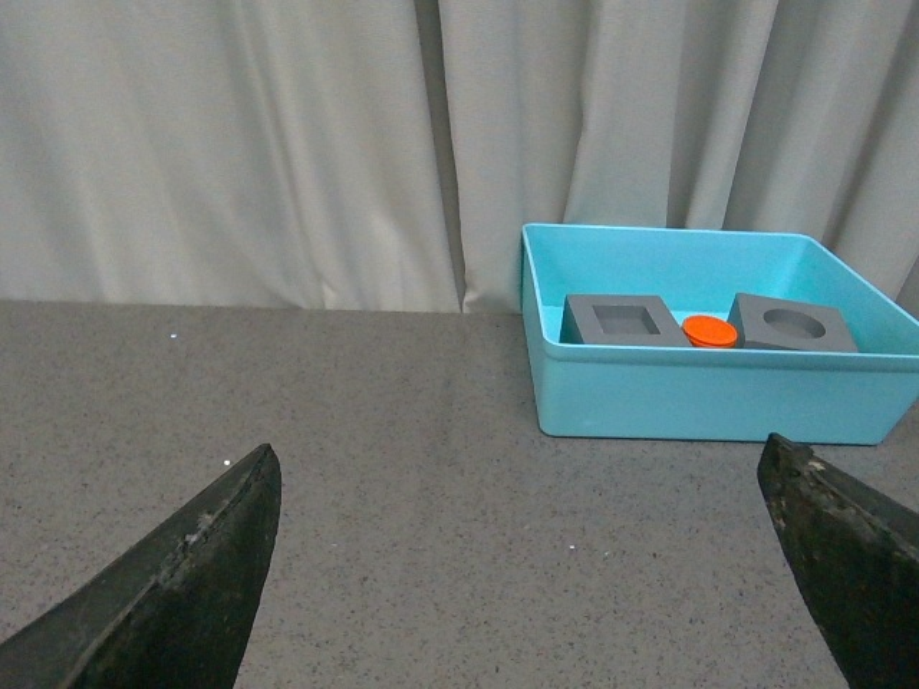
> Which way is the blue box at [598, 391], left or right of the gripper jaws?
Right!
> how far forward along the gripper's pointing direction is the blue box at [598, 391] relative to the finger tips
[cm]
About 29.6 cm.
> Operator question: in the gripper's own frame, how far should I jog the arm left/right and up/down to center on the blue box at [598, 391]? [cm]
Right 10.0 cm; down 18.4 cm.
